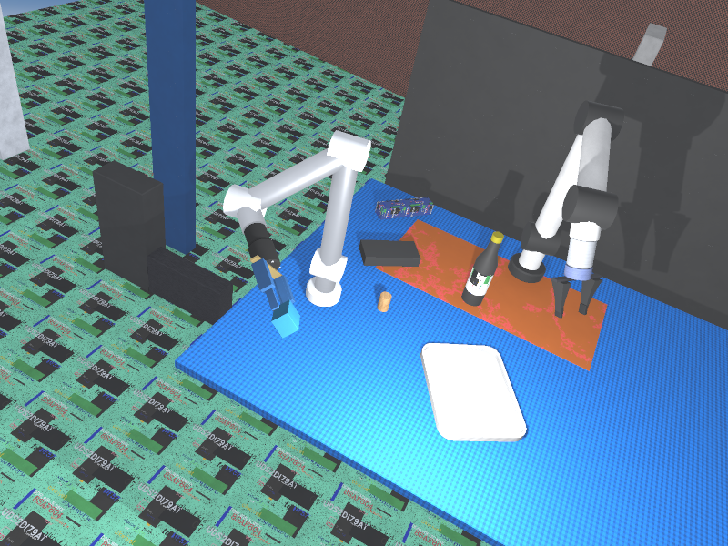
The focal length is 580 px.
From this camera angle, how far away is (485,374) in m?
1.450

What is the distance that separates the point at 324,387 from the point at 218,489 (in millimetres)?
1012

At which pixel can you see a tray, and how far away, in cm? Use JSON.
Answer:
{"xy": [471, 393], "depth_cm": 139.5}

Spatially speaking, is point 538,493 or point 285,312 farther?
point 538,493

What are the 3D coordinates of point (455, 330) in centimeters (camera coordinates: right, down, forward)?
(24.4, 15.4, 155.4)

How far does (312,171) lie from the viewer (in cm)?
125.1

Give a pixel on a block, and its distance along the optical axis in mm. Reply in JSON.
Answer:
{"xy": [286, 318], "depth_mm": 1132}

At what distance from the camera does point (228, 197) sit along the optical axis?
127.3cm

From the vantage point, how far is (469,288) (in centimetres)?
161.8

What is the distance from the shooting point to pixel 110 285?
2738mm

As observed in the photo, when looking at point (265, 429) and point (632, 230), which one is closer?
point (632, 230)

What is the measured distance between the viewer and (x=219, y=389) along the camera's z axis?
129.3 centimetres

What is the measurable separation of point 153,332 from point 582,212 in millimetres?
1958

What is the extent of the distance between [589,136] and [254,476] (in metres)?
1.620

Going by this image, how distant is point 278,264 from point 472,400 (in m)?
0.563

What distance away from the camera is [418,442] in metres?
1.265

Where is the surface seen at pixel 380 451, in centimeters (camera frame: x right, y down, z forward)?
(3.6, 37.8, 123.1)

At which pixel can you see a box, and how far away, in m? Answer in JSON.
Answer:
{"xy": [404, 207], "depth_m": 1.889}

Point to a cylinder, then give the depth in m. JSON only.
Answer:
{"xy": [384, 301], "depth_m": 1.532}

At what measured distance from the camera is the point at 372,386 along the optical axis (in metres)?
1.359

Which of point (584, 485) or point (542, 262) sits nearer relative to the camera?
point (584, 485)
